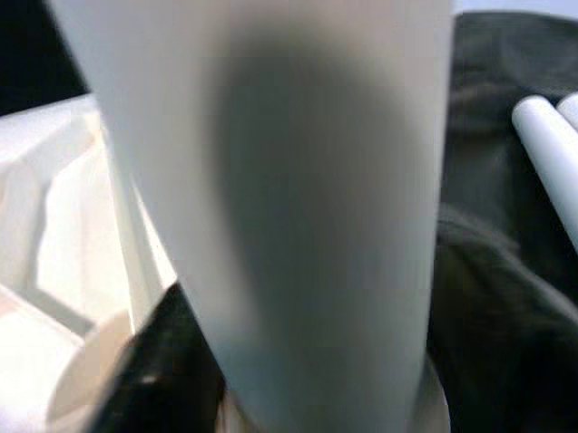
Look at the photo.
Prompt: How far from the camera would you say the surface at <201, 371> is? (in centimetres)
Response: 5.9 centimeters

Prompt: I'm wondering how far the surface at <240, 372> is from the surface at <192, 330>. (in centimetres)
Response: 1.1 centimeters

Prompt: please estimate depth for the surface at <276, 34>
(in centimetres)
Response: 5.0 centimeters

Prompt: distance from camera to the surface at <240, 372>? (in centimetres)
Response: 6.1 centimeters

Prompt: What depth does the camera see the surface at <190, 312> at? (in centimetres)
Response: 6.2 centimeters

Prompt: The surface at <192, 330> — depth? (in centimetres)
Response: 6.0 centimeters

Prompt: depth of the surface at <279, 97>
(in centimetres)
Response: 5.2 centimeters

